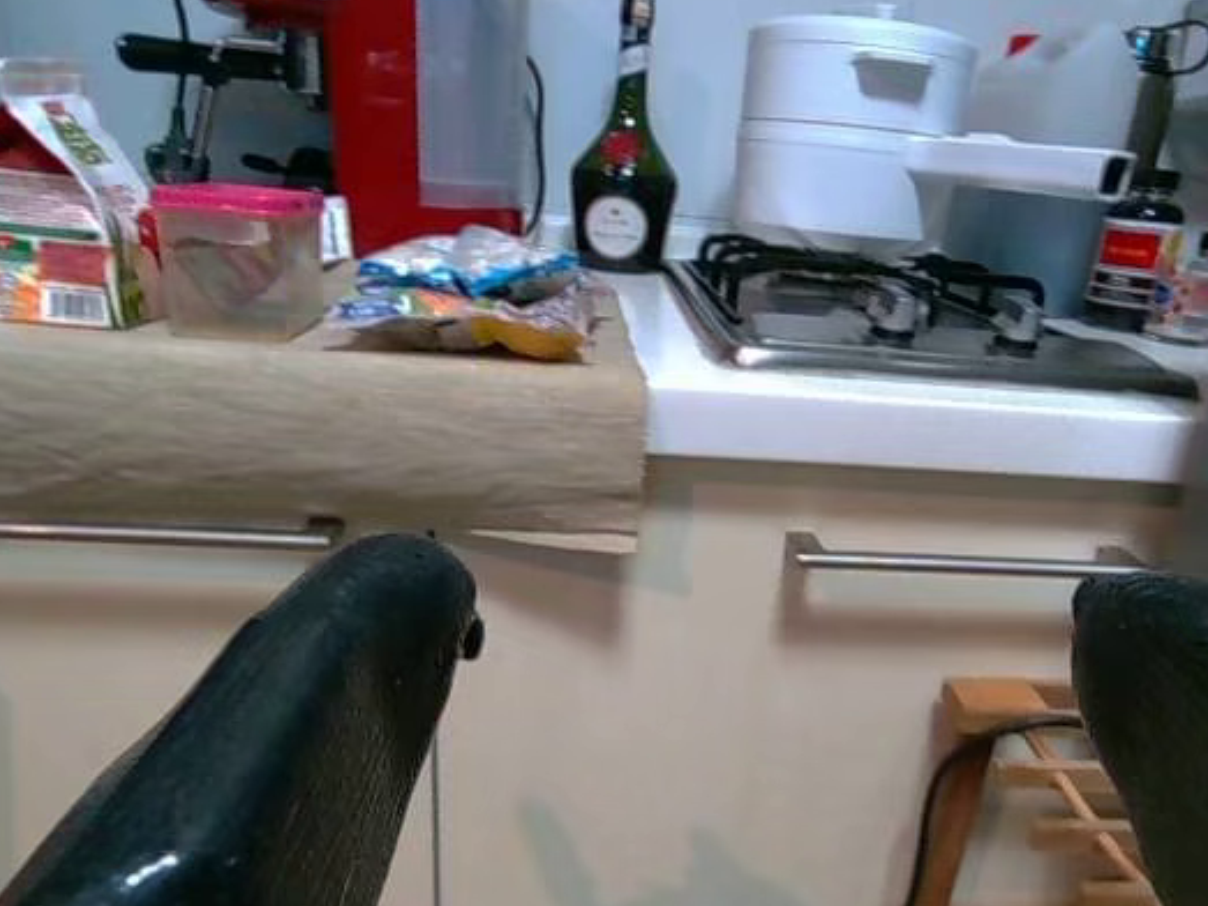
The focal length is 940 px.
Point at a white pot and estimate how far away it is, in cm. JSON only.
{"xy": [834, 68], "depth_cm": 70.4}
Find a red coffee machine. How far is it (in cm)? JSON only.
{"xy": [407, 49], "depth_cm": 68.9}
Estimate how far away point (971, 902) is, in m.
0.583
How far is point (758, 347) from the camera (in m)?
0.501
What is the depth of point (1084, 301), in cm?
83.3
